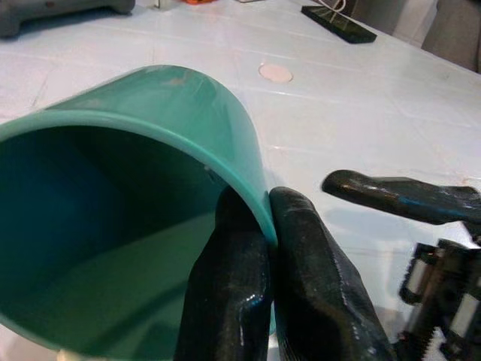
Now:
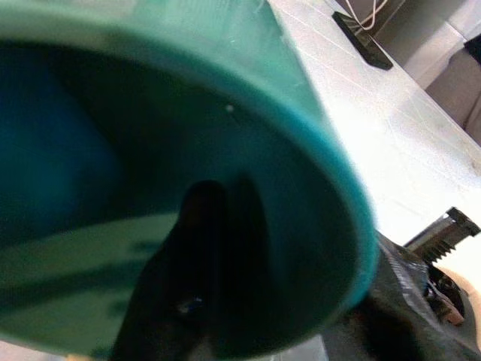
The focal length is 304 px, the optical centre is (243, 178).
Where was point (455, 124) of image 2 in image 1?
[463, 69]
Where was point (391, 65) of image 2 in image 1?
[375, 36]
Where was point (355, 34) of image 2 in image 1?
[330, 21]
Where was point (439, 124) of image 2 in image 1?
[445, 76]
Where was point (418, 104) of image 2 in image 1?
[415, 64]
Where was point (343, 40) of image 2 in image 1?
[319, 30]
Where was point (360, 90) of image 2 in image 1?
[349, 72]
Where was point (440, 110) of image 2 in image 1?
[442, 62]
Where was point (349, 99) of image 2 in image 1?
[340, 85]
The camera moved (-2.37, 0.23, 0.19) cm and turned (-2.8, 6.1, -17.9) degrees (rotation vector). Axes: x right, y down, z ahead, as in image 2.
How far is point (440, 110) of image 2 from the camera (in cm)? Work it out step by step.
Same point in image 1: (442, 62)
Lens distortion: small
Corrected for the turn = (442, 62) rotated by (2.8, -6.1, 17.9) degrees = (428, 112)
Disparity in x = 428 - 440 = -12 px
Pixels from centre = 428 - 243 = 185 px
Depth = (focal length * move right - pixels from centre * move ahead) / disparity = (304 * (-2.37) - 185 * 0.19) / (-12) = (-720.48 - 35.15) / (-12) = -755.63 / (-12) = 63.0 cm
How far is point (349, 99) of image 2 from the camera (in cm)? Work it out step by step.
Same point in image 1: (340, 85)
Lens distortion: small
Corrected for the turn = (340, 85) rotated by (2.8, -6.1, 17.9) degrees = (332, 101)
Disparity in x = 332 - 349 = -17 px
Pixels from centre = 332 - 243 = 89 px
Depth = (focal length * move right - pixels from centre * move ahead) / disparity = (304 * (-2.37) - 89 * 0.19) / (-17) = (-720.48 - 16.91) / (-17) = -737.39 / (-17) = 43.4 cm
